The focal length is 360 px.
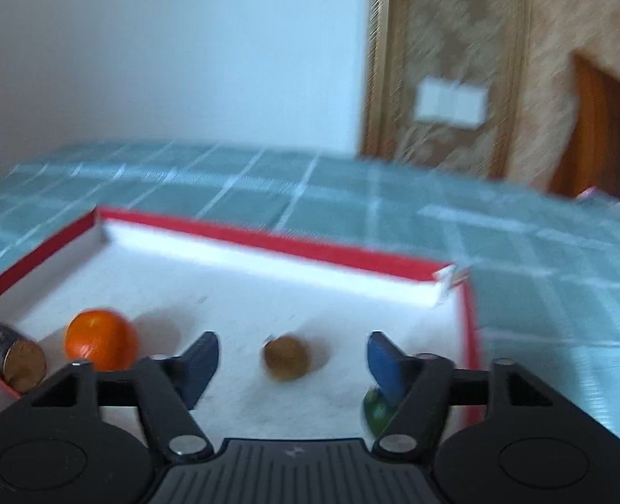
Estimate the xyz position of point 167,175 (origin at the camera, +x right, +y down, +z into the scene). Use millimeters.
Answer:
(-197, -106, 463)

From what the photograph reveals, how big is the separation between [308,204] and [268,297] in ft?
0.585

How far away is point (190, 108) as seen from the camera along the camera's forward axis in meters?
0.786

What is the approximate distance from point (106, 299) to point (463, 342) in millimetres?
249

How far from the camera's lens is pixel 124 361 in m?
0.169

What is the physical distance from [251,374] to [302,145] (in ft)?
2.425

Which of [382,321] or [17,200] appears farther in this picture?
[17,200]

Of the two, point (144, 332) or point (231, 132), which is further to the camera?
point (231, 132)

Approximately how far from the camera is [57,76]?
67.9 centimetres

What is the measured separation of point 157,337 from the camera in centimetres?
21.1

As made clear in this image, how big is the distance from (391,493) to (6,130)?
117.4cm

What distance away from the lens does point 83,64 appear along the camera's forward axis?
0.680m

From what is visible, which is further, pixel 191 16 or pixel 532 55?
pixel 532 55

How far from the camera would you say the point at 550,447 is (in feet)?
0.160

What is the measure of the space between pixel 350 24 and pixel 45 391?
87.6 cm

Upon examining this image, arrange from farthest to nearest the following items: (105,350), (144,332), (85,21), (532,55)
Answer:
1. (532,55)
2. (85,21)
3. (144,332)
4. (105,350)

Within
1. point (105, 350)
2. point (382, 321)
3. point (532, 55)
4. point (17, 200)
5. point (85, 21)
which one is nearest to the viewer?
point (105, 350)

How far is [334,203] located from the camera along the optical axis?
0.416 m

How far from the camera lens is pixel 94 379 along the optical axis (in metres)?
0.072

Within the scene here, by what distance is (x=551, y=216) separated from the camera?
1.498 feet

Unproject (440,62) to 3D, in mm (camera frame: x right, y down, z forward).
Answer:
(299, -427, 693)

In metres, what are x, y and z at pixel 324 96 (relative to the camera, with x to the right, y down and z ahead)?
(0.036, -0.371, 0.798)

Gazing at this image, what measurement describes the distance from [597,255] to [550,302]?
187mm
